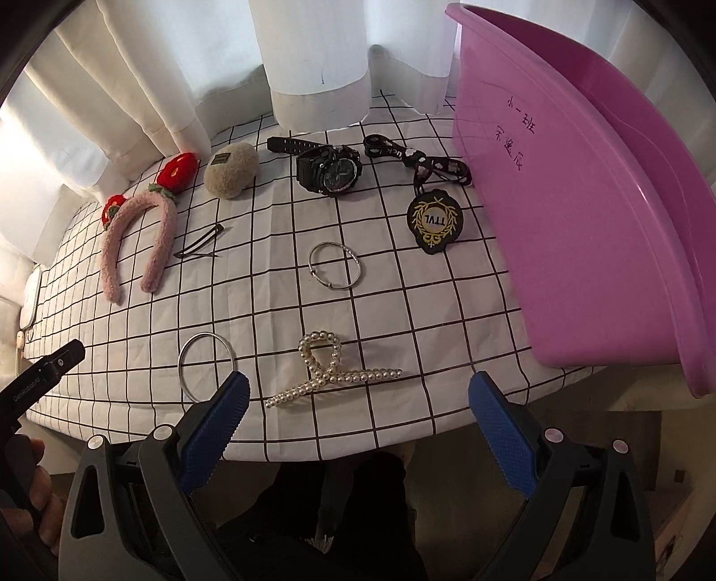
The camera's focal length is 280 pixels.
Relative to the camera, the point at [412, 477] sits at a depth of 0.789 m.
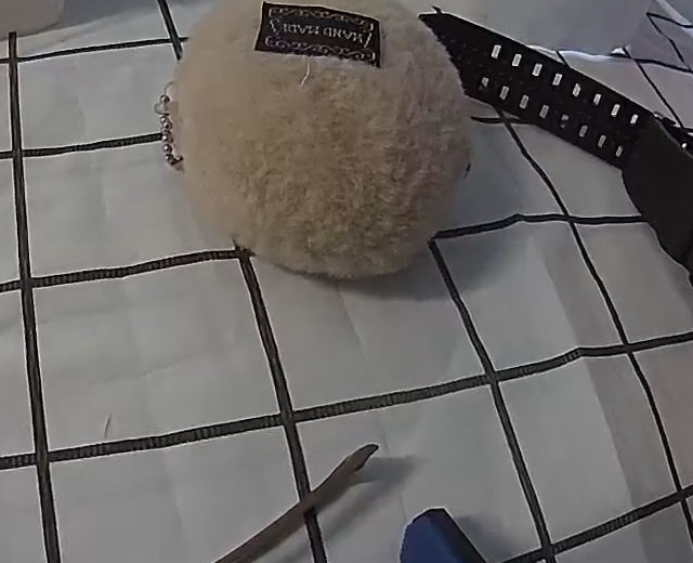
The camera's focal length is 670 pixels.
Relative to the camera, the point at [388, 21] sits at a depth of 0.136 m.
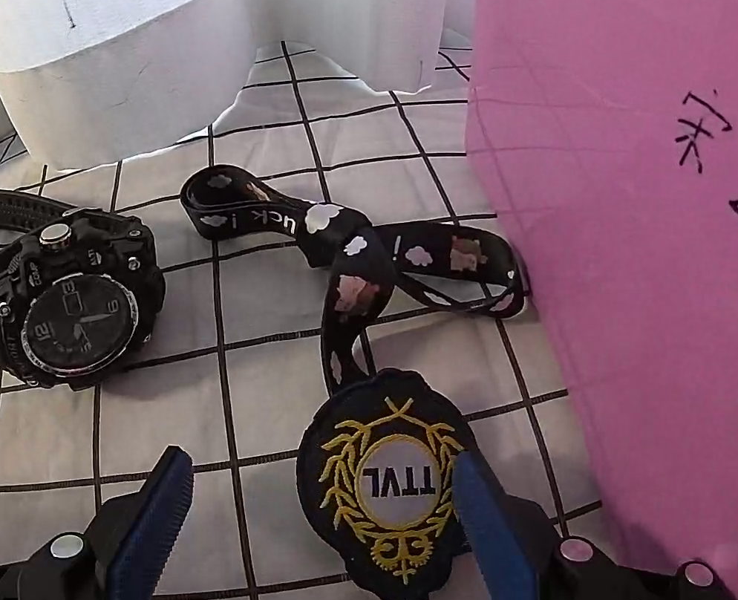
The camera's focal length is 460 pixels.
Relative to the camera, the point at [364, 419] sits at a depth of 0.115 m.
